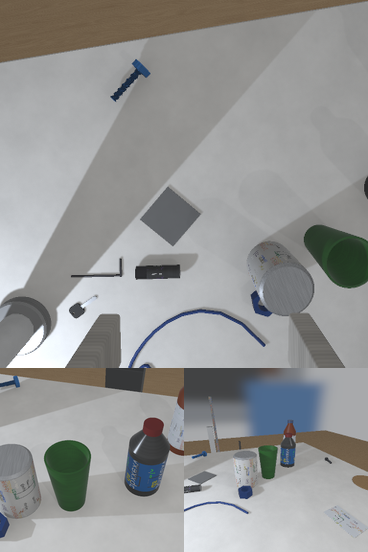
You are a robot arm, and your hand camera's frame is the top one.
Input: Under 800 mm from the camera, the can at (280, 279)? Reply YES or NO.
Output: YES
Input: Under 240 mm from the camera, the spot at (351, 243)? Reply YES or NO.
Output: NO
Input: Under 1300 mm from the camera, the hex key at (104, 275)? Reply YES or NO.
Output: YES
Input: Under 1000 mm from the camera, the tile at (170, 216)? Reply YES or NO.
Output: YES
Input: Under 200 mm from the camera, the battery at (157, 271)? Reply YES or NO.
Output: NO
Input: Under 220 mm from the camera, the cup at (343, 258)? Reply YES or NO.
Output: NO
